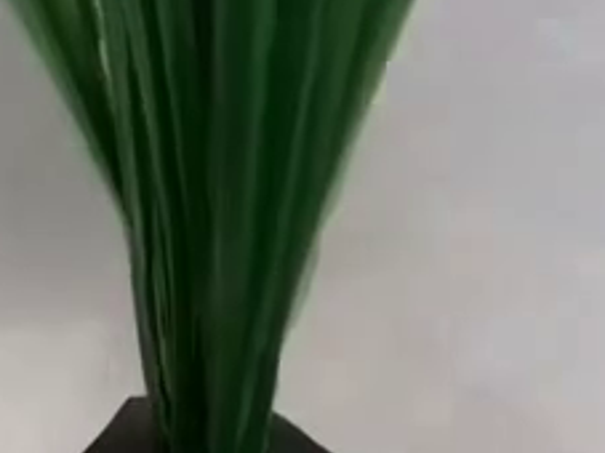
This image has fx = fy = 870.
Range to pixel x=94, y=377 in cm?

13.7 centimetres

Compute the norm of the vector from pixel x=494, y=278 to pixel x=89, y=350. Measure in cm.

6.8 centimetres

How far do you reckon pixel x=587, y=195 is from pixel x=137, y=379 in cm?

7.9 centimetres

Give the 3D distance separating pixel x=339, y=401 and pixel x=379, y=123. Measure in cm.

4.7 centimetres

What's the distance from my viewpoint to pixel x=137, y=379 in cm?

14.0 centimetres

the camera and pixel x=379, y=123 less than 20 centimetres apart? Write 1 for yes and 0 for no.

1

